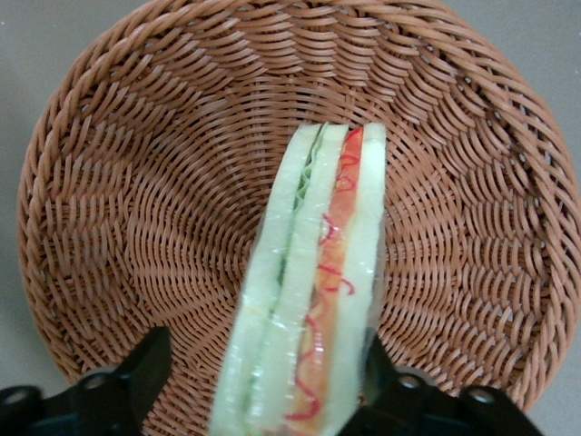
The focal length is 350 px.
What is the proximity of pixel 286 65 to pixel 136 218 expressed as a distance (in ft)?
0.435

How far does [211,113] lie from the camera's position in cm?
20.5

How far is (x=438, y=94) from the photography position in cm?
16.7

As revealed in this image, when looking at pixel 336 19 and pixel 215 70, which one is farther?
pixel 215 70

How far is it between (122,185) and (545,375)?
259 millimetres

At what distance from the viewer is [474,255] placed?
20.4 centimetres

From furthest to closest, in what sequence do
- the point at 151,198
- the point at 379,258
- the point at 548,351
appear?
the point at 151,198
the point at 548,351
the point at 379,258

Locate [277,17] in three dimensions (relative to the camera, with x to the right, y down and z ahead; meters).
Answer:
(-0.007, -0.094, 0.160)

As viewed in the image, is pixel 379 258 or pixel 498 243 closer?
pixel 379 258

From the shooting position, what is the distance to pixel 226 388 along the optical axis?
0.405 feet

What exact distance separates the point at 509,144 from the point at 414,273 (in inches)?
3.49

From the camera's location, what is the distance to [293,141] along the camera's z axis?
17.7 cm

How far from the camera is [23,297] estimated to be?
0.879ft

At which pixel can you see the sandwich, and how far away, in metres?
(309,291), 0.133 metres

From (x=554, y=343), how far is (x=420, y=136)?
0.124 metres

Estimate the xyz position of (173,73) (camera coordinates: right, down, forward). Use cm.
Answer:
(-6.2, -7.8, 18.3)

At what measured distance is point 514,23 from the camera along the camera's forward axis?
0.621 feet

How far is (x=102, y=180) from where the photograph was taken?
20.9cm
